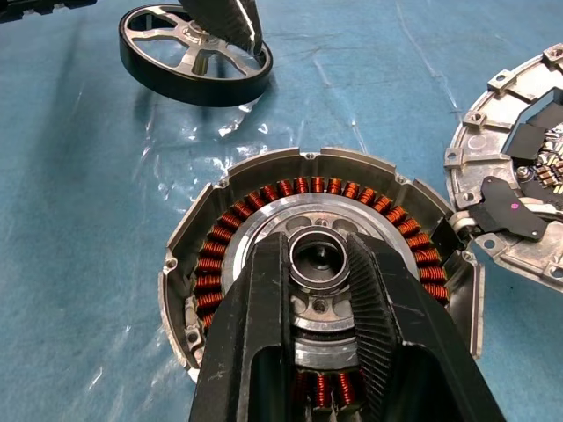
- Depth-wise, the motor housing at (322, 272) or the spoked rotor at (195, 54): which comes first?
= motor housing
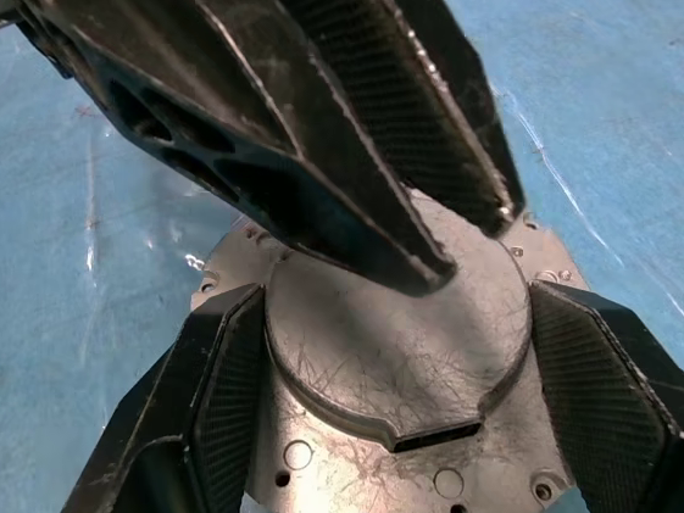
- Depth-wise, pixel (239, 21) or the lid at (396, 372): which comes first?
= pixel (239, 21)
